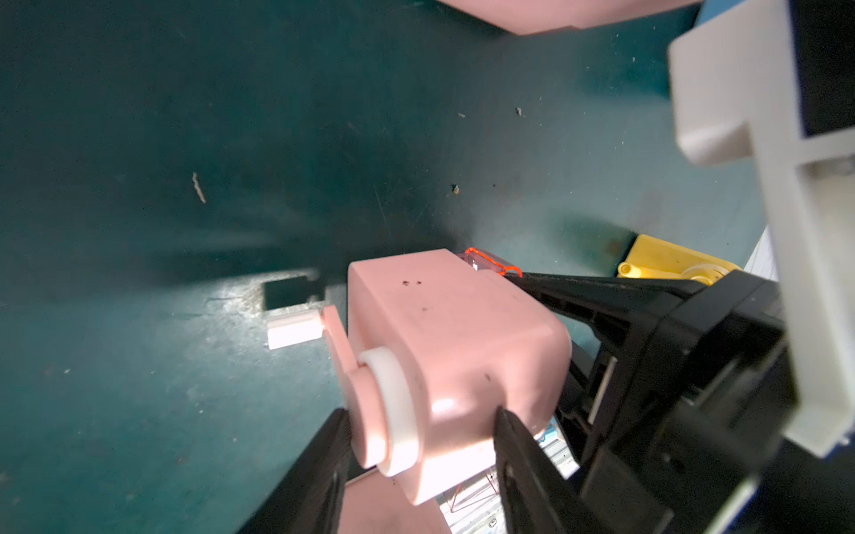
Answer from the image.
Operator: Tell the distance of the fingers tips to the pink pencil sharpener at <443, 333>. No need to be exact.
Robot: roughly 3 centimeters
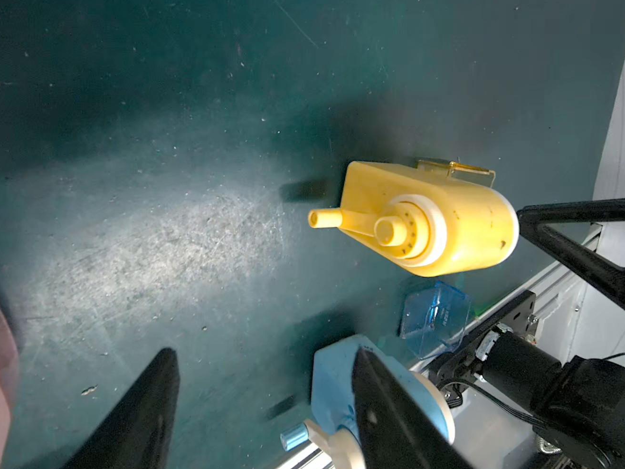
Operator: Tell the distance of the fingers tips to the sharpener at <457, 229>. No need to be exact.
Robot: roughly 12 centimeters
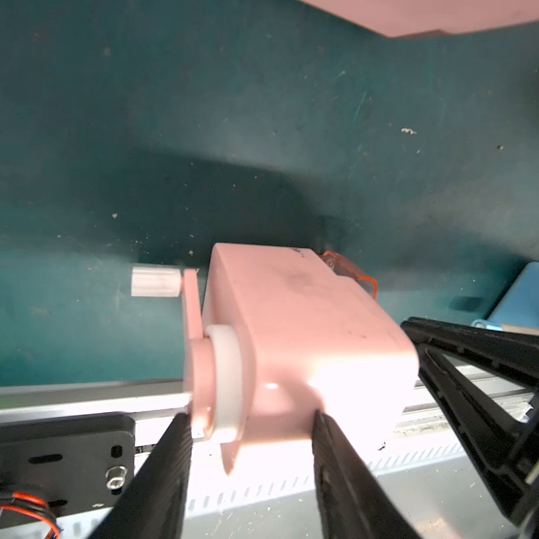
Operator: Tell the distance of the fingers tips to the pink pencil sharpener at <307, 340>. No need to be exact.
Robot: roughly 3 centimeters
